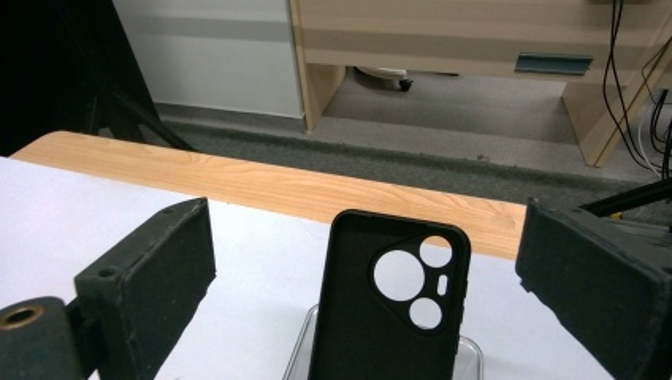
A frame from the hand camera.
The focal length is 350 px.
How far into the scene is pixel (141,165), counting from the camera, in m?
0.482
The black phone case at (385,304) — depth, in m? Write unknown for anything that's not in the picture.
0.196
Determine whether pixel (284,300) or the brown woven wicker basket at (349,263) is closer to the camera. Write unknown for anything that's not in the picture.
unknown
